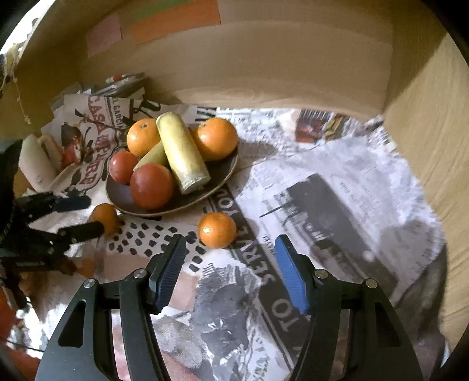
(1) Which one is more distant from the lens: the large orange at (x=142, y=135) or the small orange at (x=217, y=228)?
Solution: the large orange
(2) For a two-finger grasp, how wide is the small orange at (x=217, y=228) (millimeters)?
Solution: 33 mm
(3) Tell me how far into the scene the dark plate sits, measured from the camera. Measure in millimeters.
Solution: 213 mm
